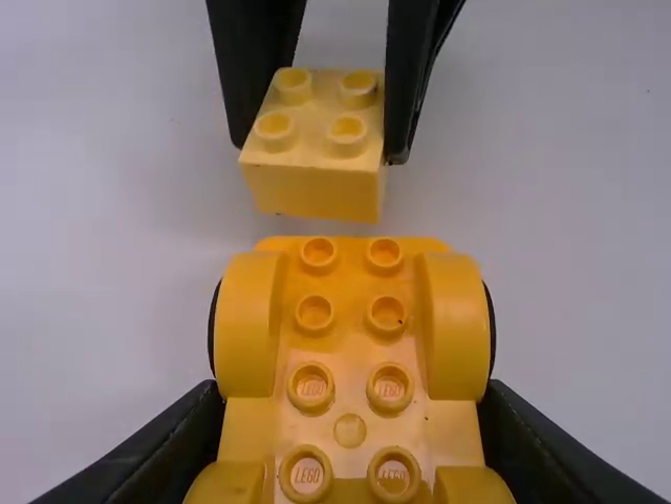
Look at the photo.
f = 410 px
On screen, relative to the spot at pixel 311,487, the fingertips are higher.
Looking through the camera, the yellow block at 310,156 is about 9.4 centimetres away.
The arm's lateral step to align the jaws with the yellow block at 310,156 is 0.8 centimetres left.
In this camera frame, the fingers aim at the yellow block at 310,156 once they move up.
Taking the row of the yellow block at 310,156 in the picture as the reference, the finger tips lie below it.
